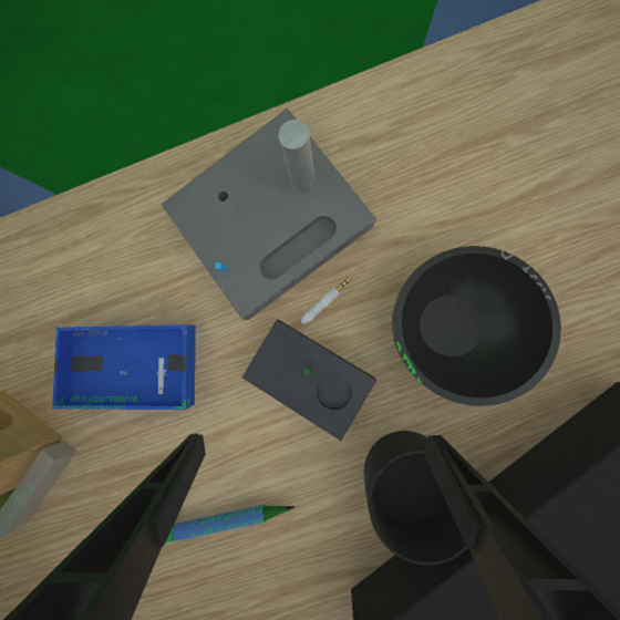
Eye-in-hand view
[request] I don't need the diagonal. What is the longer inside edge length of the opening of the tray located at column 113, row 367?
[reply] 0.10 m
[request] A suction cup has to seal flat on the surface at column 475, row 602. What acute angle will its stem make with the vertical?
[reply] 0 deg
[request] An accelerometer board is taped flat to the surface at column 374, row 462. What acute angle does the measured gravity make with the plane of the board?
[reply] 2 deg
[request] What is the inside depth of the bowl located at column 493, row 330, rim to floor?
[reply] 0.04 m
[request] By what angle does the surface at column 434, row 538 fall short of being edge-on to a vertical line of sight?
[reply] 1 deg
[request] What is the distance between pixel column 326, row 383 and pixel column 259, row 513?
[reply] 0.10 m
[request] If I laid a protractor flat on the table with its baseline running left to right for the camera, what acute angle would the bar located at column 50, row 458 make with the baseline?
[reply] 56 deg
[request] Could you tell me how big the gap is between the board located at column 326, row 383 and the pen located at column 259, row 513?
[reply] 0.06 m
